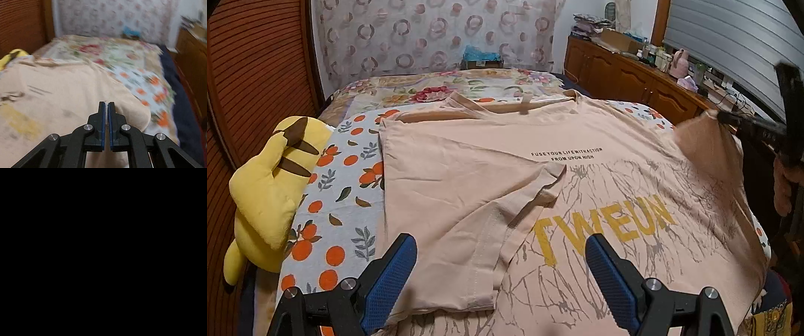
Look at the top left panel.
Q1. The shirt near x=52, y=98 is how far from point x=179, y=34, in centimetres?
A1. 213.4 centimetres

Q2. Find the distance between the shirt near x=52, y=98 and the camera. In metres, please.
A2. 0.267 metres

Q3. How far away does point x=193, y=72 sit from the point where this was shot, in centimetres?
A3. 118.1 centimetres

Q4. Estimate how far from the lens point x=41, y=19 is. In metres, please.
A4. 1.115 metres

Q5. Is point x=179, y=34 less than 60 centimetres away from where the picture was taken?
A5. no

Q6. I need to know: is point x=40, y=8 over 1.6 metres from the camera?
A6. no

